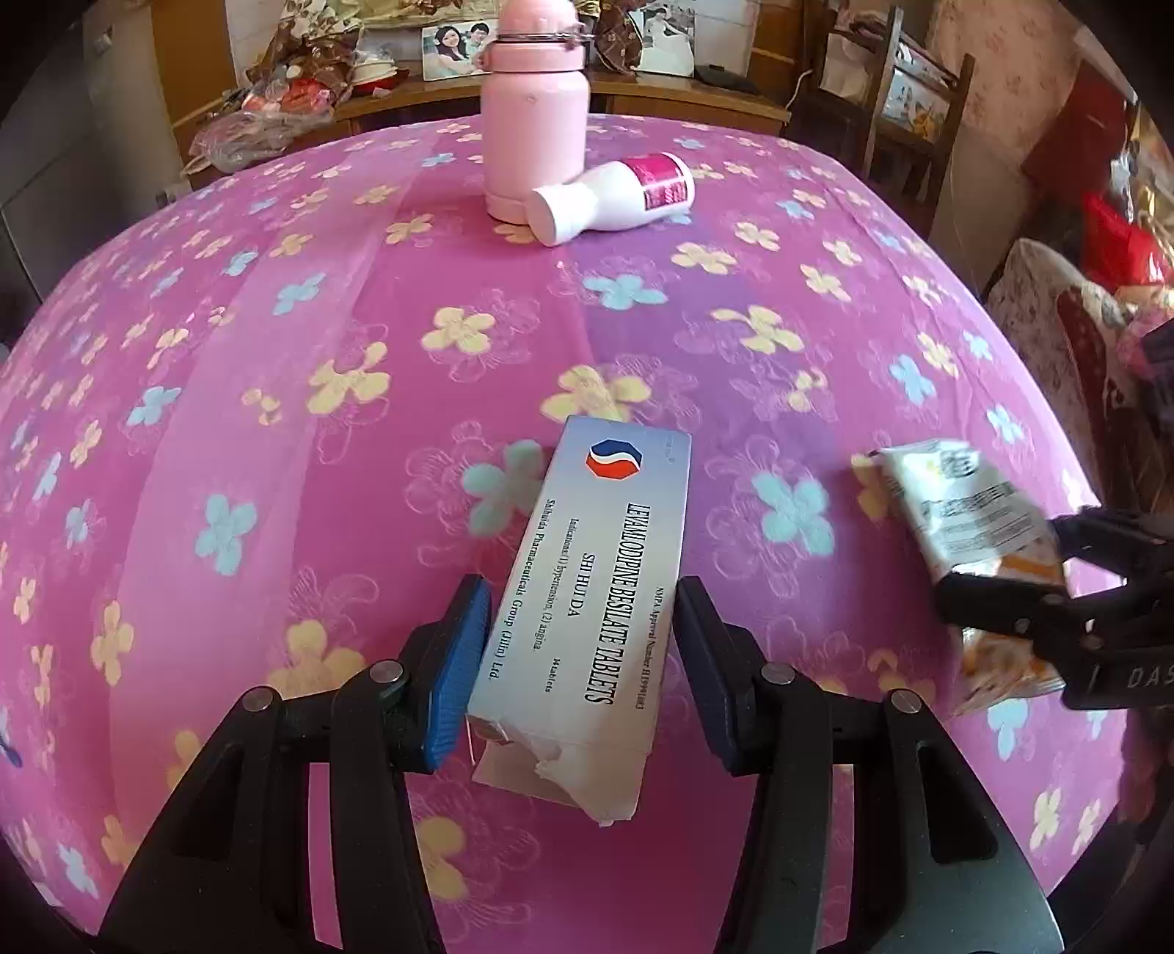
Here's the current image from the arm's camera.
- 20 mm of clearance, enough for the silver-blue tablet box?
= No
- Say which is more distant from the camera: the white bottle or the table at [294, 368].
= white bottle
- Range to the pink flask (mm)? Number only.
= 207
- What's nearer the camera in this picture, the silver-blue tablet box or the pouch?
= silver-blue tablet box
